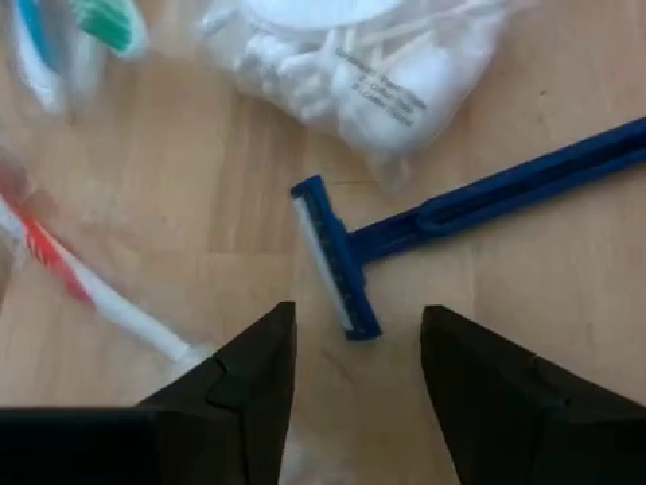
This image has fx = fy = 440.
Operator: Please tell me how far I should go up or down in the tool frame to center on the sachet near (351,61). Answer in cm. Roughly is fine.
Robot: 6 up
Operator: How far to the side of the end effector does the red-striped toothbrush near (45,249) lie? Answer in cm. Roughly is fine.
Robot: 9 left
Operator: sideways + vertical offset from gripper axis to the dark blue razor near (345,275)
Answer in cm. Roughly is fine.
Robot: 0 left and 1 up
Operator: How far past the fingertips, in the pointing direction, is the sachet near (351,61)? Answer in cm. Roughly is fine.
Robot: 2
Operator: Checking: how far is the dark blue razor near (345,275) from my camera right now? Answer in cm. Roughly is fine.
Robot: 11
